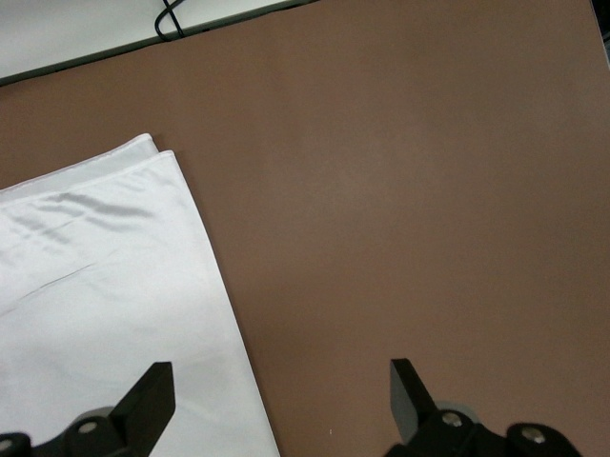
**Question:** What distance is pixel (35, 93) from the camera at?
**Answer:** About 23.6 in.

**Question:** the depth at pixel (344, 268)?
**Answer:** About 24.4 in.

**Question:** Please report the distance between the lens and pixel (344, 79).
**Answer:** About 24.3 in.

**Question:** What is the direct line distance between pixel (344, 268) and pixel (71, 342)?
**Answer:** About 18.4 in.

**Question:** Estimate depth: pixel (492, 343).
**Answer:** About 24.8 in.

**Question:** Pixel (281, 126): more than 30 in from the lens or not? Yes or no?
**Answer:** No.

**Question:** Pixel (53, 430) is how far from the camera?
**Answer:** About 23.7 in.

